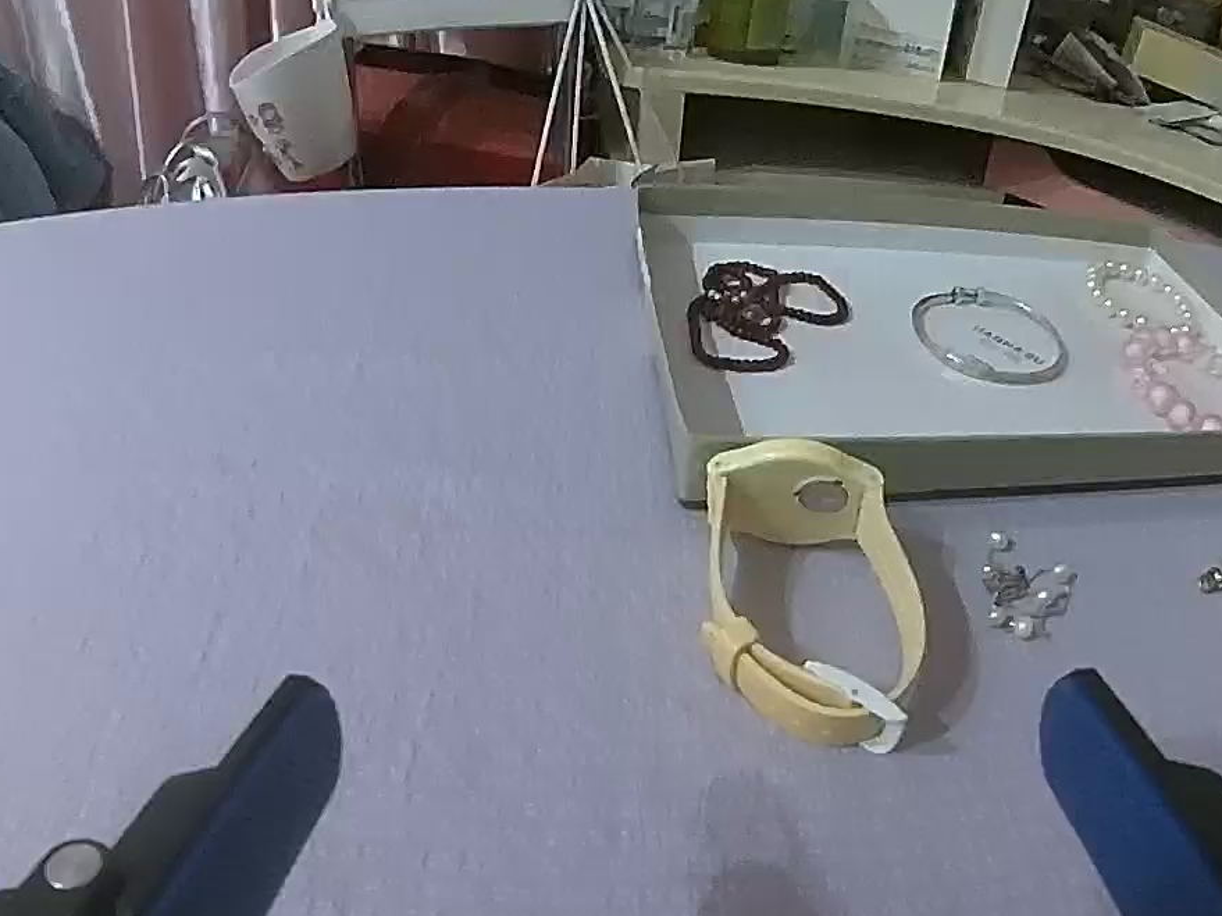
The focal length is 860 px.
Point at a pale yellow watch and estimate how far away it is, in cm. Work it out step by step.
Pixel: (793, 491)
Edge pixels: (811, 741), (819, 443)
Apparent span = sqrt((819 - 811)**2 + (741 - 443)**2) = 298 px
Physical span ~ 7.6 cm
Distance = focal length * physical span / apparent span = 860 * 7.6 / 298 = 21.9 cm
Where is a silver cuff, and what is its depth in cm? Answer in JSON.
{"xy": [971, 366], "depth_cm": 32.9}
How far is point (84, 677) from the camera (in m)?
0.183
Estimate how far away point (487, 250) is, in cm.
38.0
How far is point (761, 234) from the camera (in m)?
0.400
